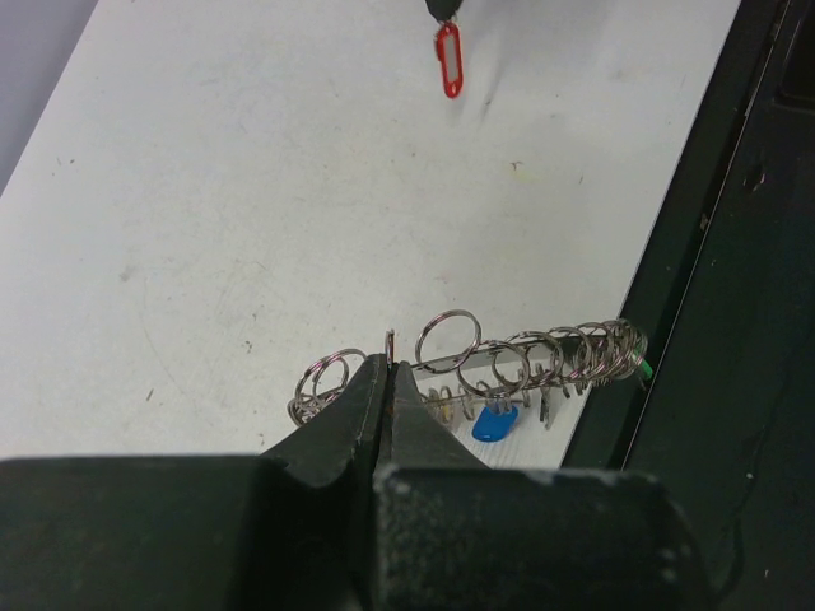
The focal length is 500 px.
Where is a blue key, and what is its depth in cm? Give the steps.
Location: (494, 423)
Edges: (473, 425), (514, 424)
Span in pixels = √((514 - 473)² + (425 - 424)²) = 41 px
True span ≈ 2.8 cm
Depth = focal length × true span / span in pixels = 500 × 2.8 / 41 = 34.1 cm
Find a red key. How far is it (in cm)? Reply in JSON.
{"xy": [446, 60], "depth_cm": 41.6}
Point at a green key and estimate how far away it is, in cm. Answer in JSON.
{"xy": [646, 372], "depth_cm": 31.9}
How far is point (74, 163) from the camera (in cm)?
56.3
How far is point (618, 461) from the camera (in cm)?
31.4
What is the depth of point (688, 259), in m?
0.325
